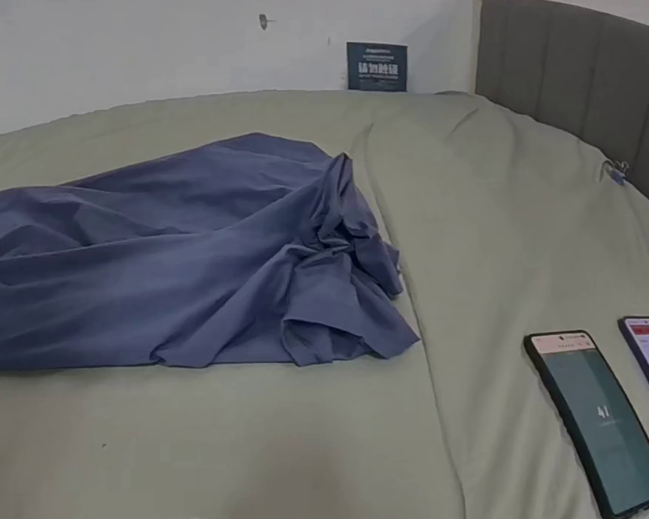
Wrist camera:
Q: What is the depth value of pixel (289,366)?
A: about 29 cm
Q: what's the real distance pixel (499,209) to pixel (9,115)
A: about 126 cm
Q: What's the range from the camera to pixel (433,62)?
A: about 117 cm
Q: Now find how far pixel (289,366) is from pixel (211,449).
A: about 8 cm
Q: How far away from the viewer does pixel (211,449) sit?
A: about 23 cm
Q: What's the camera's distance to pixel (79,278)?
A: about 32 cm
